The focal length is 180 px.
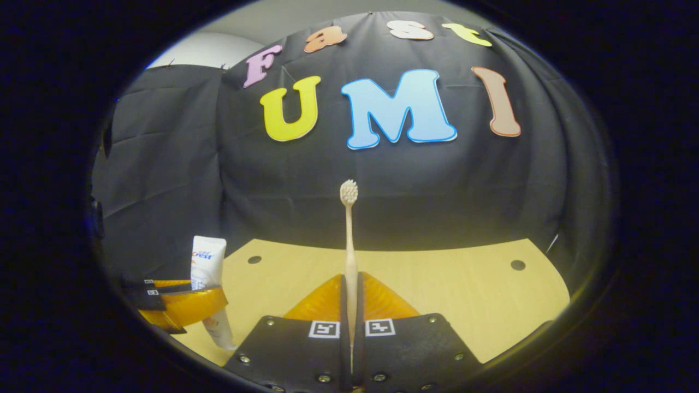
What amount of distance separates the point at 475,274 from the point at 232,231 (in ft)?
3.789

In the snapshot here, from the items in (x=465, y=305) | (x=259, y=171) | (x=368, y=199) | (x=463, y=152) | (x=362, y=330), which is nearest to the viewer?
(x=362, y=330)

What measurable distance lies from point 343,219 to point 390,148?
0.334 m

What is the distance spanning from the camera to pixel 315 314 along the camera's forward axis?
78 millimetres

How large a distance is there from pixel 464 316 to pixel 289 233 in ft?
2.497

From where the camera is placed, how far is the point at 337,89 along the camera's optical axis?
542 millimetres

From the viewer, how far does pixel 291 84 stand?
61.0 cm

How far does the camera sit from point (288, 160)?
0.686 meters

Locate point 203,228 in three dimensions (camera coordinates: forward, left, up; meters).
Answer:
(0.743, 0.861, -0.180)

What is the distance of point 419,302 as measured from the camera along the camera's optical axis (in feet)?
0.966

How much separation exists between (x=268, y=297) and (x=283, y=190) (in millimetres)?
514

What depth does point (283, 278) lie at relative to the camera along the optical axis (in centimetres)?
42.0

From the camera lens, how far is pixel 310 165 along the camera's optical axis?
25.67 inches

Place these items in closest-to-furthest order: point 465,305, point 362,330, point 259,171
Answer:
point 362,330 → point 465,305 → point 259,171

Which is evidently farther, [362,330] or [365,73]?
[365,73]

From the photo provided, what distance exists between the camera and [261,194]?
0.780 metres

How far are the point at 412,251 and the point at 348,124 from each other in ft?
1.713

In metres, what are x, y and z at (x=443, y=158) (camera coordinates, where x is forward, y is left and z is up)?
(0.460, -0.275, 0.148)

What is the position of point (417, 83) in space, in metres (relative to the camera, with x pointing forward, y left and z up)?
(0.417, -0.216, 0.434)

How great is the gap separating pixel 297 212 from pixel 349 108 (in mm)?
515

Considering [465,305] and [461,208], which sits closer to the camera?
[465,305]

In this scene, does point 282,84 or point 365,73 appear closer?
point 365,73

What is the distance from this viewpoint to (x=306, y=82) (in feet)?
1.903
